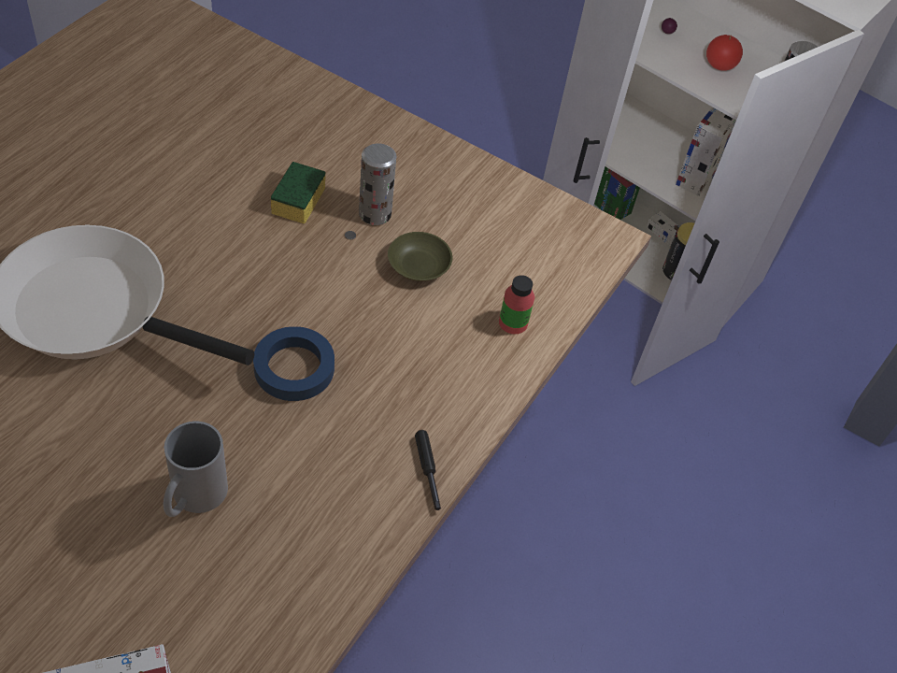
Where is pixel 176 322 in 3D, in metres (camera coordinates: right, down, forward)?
(-0.397, -0.020, 1.589)

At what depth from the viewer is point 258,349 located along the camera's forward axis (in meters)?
1.545

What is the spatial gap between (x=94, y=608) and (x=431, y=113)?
2.037m

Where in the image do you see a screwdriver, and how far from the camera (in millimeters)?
(427,464), 1465 millimeters

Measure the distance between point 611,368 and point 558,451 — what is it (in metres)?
0.279

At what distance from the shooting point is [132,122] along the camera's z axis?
1.835m

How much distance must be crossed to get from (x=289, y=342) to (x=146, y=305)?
0.727 feet

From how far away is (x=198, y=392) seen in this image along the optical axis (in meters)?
1.520

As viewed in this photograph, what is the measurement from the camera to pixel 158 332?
1.525 metres

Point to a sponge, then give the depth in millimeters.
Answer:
(298,193), 1720 millimeters

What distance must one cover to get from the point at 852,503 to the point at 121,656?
179.2cm

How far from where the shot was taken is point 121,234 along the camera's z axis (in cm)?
162.5

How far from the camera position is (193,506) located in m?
1.392

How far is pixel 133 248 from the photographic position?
162.5 cm

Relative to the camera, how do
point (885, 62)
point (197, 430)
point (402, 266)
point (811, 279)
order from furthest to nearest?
point (885, 62), point (811, 279), point (402, 266), point (197, 430)

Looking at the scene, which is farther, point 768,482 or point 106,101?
point 768,482

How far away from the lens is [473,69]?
10.536 feet

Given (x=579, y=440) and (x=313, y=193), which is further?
(x=579, y=440)

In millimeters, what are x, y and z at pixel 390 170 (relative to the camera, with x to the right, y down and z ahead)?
(-89, -252, 1657)
